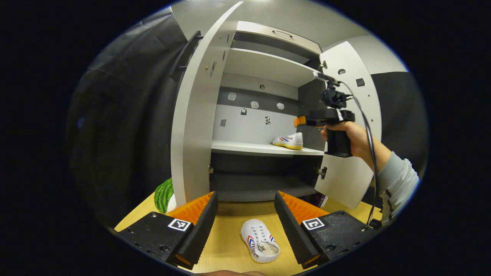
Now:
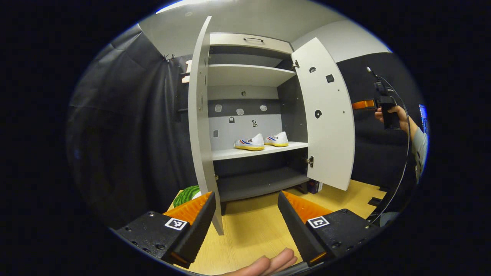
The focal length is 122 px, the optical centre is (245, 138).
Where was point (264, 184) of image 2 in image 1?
[264, 190]
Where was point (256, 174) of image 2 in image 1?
[256, 177]
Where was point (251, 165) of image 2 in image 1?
[253, 167]
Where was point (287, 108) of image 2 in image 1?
[305, 111]
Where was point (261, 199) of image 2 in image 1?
[257, 206]
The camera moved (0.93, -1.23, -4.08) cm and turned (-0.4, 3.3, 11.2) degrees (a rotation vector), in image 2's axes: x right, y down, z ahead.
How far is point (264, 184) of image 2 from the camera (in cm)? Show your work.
Same point in image 1: (264, 190)
Lens distortion: too large to triangulate
Depth by eye ≈ 48.1 cm
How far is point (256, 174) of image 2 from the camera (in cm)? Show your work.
Same point in image 1: (256, 177)
Lens distortion: too large to triangulate
Depth by eye ≈ 62.4 cm
